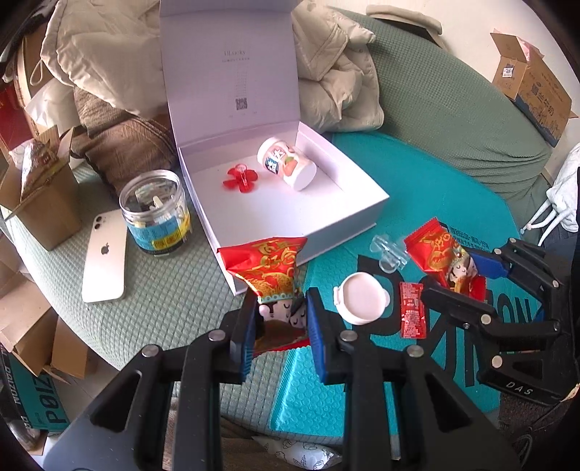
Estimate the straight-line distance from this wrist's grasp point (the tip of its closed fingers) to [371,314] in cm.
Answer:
13.6

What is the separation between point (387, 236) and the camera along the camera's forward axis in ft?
1.01

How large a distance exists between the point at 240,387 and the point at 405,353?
177 mm

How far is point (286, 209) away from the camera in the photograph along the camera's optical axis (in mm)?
310

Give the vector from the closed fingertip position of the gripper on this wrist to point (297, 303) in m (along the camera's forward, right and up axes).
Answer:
(-0.026, 0.007, 0.000)

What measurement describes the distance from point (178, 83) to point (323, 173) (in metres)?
0.28

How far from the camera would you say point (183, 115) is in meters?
0.27

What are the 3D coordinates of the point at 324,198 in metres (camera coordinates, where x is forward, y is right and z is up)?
(0.333, 0.063, 0.052)

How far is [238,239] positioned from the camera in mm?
273

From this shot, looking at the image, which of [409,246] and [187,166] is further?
[187,166]

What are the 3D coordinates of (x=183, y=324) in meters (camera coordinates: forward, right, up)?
(0.203, -0.104, -0.097)

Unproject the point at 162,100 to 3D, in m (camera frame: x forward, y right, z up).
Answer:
(0.244, -0.174, 0.189)

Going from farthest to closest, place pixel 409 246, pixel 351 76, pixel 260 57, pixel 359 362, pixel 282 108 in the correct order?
pixel 351 76, pixel 282 108, pixel 260 57, pixel 409 246, pixel 359 362

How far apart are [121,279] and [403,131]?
2.379 ft

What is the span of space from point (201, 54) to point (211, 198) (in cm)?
22.4

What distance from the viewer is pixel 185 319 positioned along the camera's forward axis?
20.7cm

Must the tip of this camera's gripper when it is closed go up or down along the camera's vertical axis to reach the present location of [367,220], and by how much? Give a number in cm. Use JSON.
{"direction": "up", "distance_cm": 5.1}

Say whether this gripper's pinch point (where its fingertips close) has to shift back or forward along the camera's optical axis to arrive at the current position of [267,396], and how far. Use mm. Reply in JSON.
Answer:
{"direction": "forward", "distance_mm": 42}

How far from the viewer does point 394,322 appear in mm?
231

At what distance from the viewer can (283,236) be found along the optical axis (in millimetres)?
284

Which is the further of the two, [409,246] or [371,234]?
[371,234]

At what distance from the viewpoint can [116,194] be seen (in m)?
0.28

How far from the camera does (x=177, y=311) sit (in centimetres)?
21.0

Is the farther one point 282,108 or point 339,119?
point 339,119

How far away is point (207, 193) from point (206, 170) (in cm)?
5.4

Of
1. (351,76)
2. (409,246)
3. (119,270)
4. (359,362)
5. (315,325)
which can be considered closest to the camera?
(359,362)

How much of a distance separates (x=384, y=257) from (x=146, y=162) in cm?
38.4
